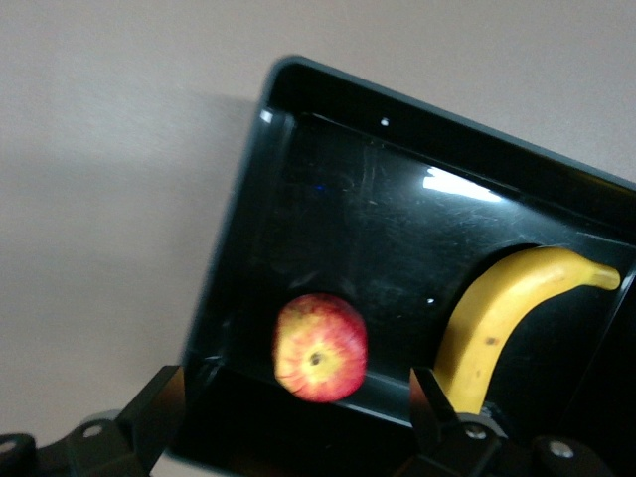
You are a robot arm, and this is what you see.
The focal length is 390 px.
(1) Spin the picture half a turn in its own plane. Which side of the apple at x=320, y=346 is the banana at x=497, y=317 on then, right or left?
Solution: Left.
(2) Suppose the lens faces south horizontally: is the banana at x=497, y=317 more to the east or west of the image centre?
Solution: West.
